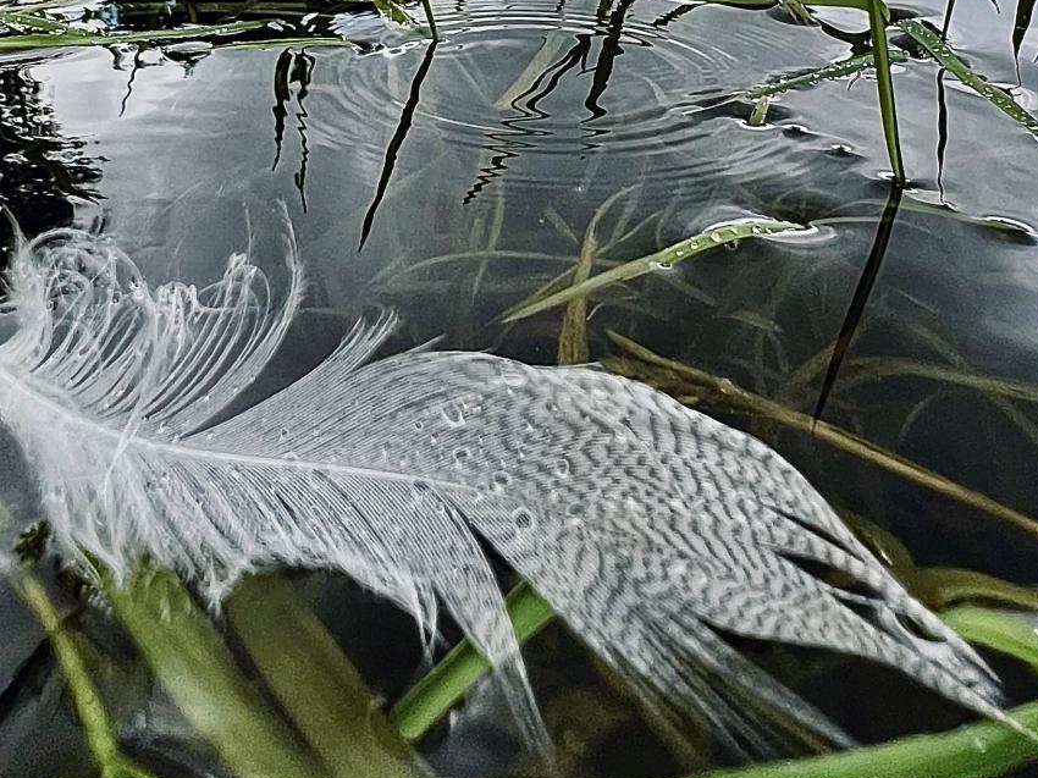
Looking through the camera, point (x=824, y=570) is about 9 centimetres away.
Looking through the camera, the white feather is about 10 centimetres away.
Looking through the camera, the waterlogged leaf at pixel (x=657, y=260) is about 13 centimetres away.
